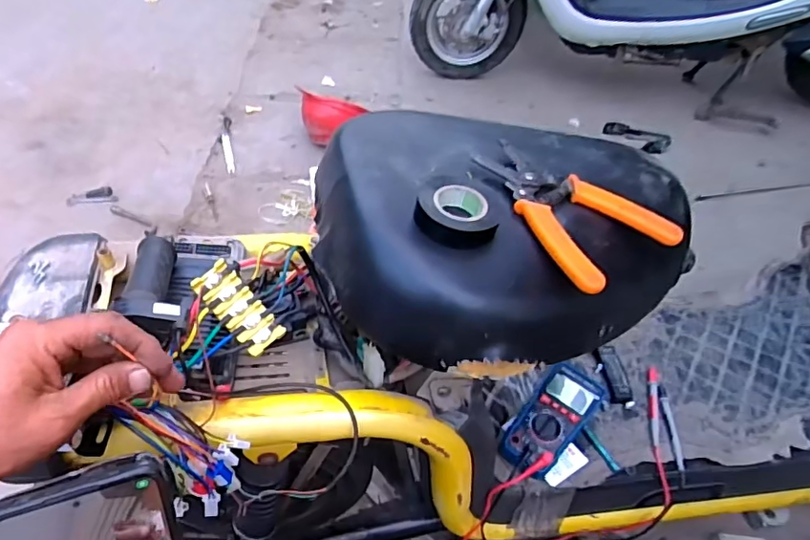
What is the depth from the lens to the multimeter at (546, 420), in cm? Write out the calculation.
Edges: (586, 375), (514, 467)
True size parallel to the image plane: about 13.5 cm
Size in the image = sqrt((586 - 514)^2 + (467 - 375)^2) = 117 px
Focal length: about 540 px
Depth = focal length * true size / size in the image = 540 * 13.5 / 117 = 62.3 cm
